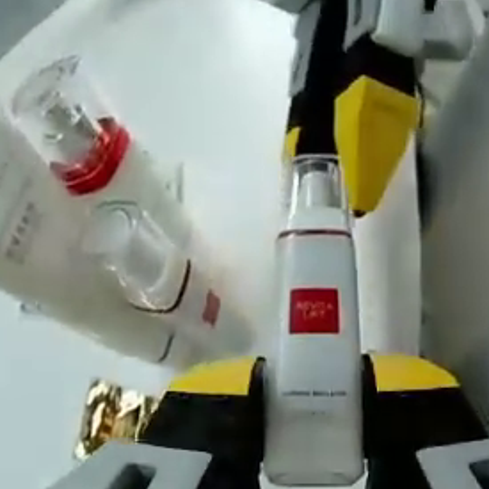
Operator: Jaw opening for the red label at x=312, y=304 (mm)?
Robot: 15 mm
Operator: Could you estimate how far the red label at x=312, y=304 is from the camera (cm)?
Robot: 11.2 cm
